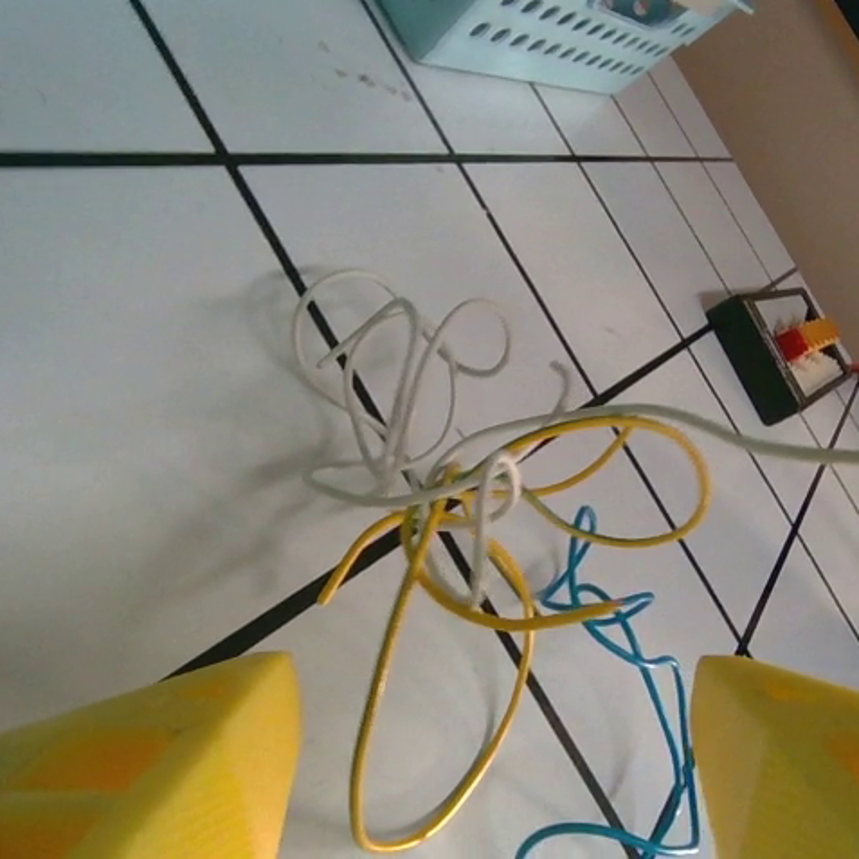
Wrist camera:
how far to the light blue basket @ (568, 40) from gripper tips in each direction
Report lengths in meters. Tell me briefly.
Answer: 0.033m to the right, 0.087m up and 0.272m forward from the fingertips.
